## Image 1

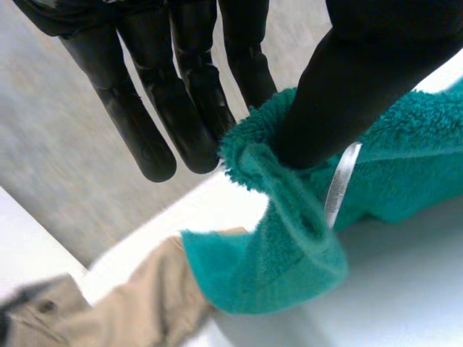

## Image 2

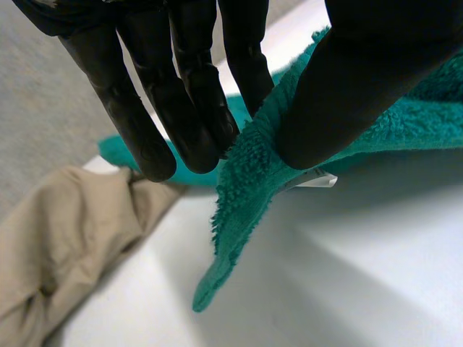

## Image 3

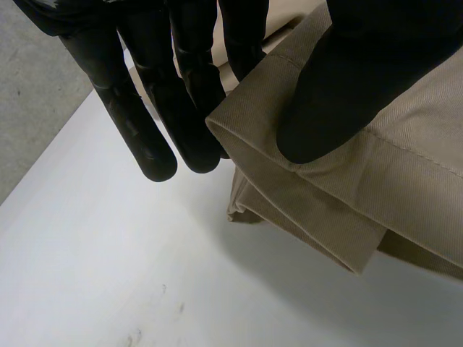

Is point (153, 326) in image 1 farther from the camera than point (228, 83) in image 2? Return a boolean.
false
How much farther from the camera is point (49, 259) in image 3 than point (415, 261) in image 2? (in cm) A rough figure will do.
19 cm
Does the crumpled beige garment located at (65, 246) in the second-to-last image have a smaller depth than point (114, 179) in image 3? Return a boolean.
true
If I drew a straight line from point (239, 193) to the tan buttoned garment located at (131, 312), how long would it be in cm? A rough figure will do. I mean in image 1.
about 32 cm
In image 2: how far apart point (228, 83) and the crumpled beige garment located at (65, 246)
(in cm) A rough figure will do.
about 38 cm
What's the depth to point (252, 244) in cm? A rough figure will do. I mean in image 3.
about 18 cm
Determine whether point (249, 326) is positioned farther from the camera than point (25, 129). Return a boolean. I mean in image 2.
false
